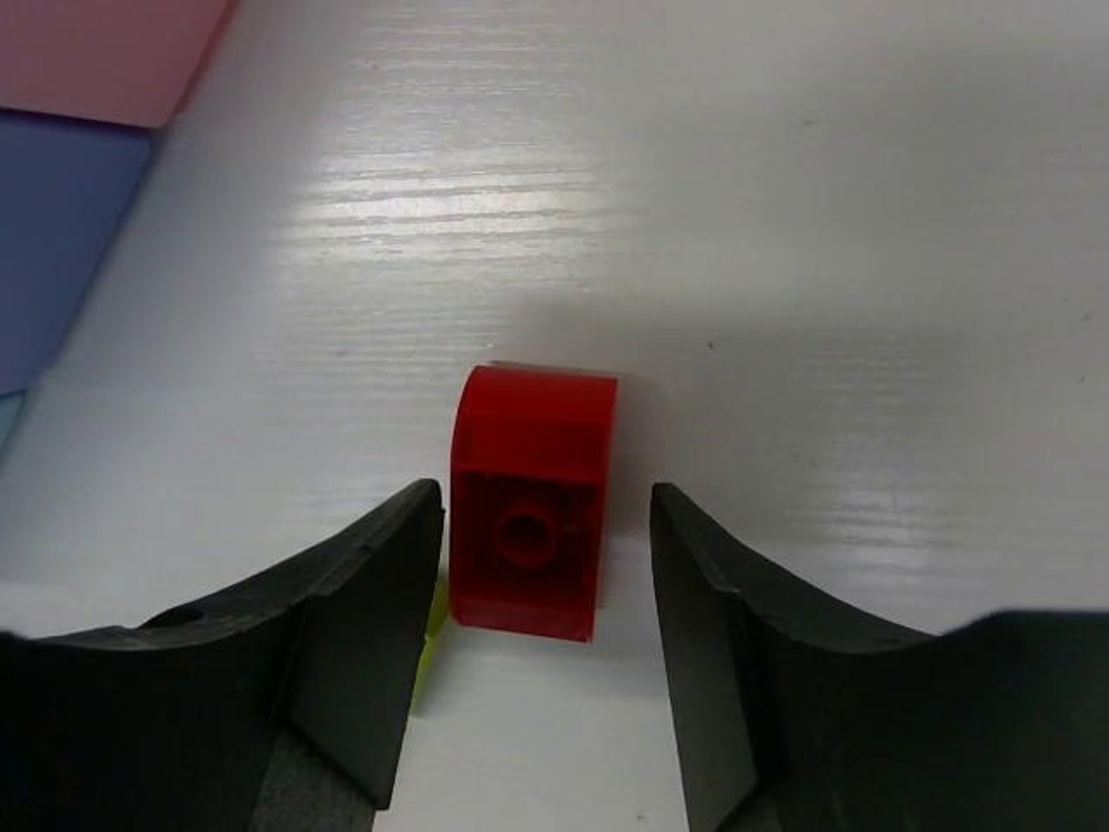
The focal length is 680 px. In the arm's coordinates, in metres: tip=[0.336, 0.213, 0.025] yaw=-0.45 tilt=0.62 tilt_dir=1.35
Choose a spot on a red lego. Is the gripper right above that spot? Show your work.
Red lego: pixel (532, 429)
Where the gripper would land: (543, 498)
Offset right in the picture ≈ 0.000 m
Offset up in the picture ≈ 0.018 m
Picture right, in the arm's axes = (cos(yaw), sin(yaw)) = (cos(-0.45), sin(-0.45)) = (0.900, -0.435)
Picture up, in the arm's axes = (-sin(yaw), cos(yaw)) = (0.435, 0.900)
Move = offset right × picture right + offset up × picture up = 0.000 × (0.900, -0.435) + 0.018 × (0.435, 0.900) = (0.008, 0.016) m
Target = tip + move = (0.336, 0.213) + (0.008, 0.016) = (0.344, 0.229) m
Distance to move = √(0.008² + 0.016²) = 0.018 m
Lined up (within 0.02 m)? 0.018 < 0.02, so yes
